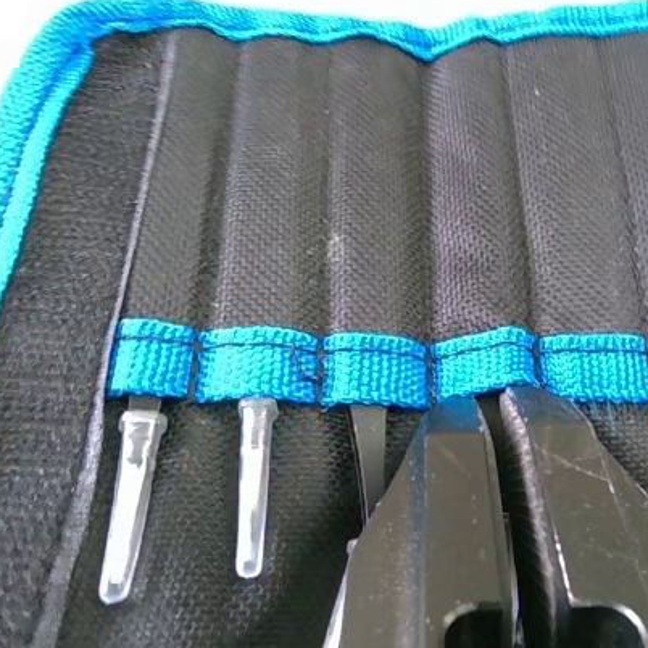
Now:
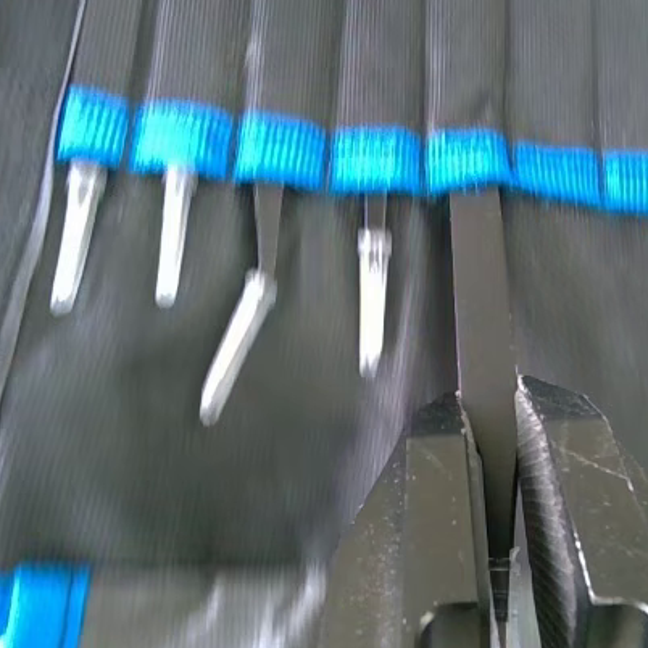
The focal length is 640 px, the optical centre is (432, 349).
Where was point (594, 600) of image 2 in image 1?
on the gripper
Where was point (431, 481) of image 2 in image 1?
on the gripper
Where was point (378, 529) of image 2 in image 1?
on the gripper
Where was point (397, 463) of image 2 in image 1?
on the gripper
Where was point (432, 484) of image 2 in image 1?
on the gripper
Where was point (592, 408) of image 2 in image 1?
on the gripper
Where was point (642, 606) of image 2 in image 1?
on the gripper
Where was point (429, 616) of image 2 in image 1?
on the gripper
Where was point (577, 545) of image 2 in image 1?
on the gripper
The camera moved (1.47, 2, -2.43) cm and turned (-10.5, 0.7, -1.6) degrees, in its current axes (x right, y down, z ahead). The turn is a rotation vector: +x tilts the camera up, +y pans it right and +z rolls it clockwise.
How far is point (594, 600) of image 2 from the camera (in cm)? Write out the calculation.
Same point in image 1: it moves with the camera, so can't triangulate
Estimated depth ≈ 5.7 cm
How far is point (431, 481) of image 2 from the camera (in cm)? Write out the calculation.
Same point in image 1: it moves with the camera, so can't triangulate
Estimated depth ≈ 7.0 cm
